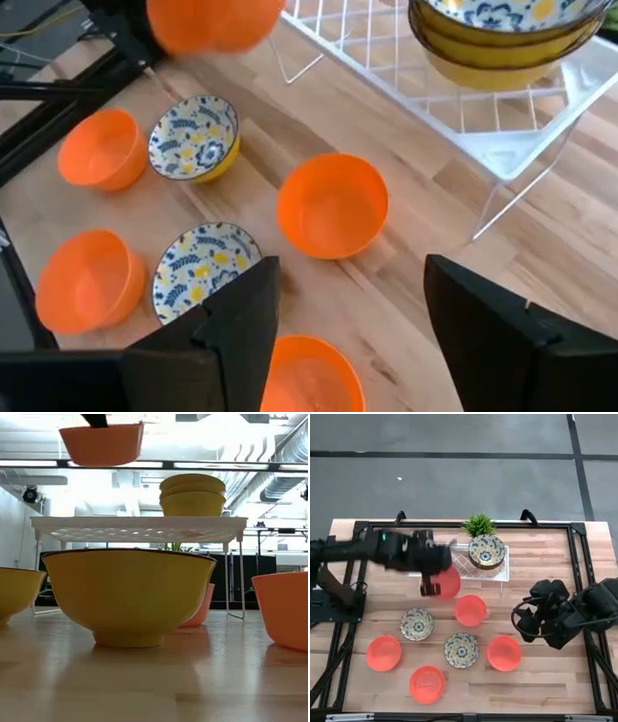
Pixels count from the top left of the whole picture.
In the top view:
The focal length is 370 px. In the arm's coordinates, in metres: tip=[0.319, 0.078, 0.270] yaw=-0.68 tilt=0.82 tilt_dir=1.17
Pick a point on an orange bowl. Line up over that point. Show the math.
Orange bowl: at (309, 372)
Where the gripper would land: (417, 341)
Offset right in the image: about -0.105 m
Offset up in the image: about -0.028 m
Image right, in the arm's axes = (cos(yaw), sin(yaw)) = (cos(-0.68), sin(-0.68)) = (0.778, -0.629)
Image up, in the arm's axes = (-sin(yaw), cos(yaw)) = (0.629, 0.778)
Move = offset right * image right + offset up * image up = -0.105 * (0.778, -0.629) + (-0.028) * (0.629, 0.778) = (-0.099, 0.044) m
Target = tip + move = (0.319, 0.078) + (-0.099, 0.044) = (0.220, 0.122) m
Distance to move = sqrt((-0.099)^2 + 0.044^2) = 0.108 m
Lined up before the move (within 0.02 m)? 0.108 >= 0.02, so no
